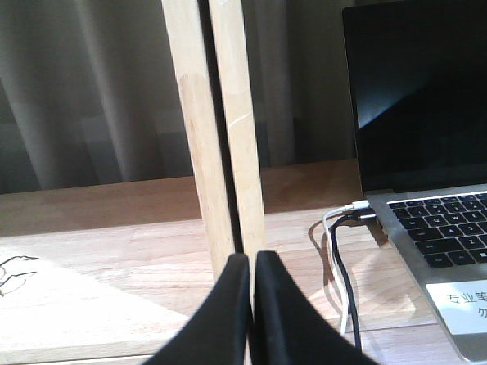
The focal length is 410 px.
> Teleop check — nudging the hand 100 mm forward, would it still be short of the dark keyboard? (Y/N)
Y
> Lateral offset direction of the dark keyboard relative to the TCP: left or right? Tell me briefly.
Right!
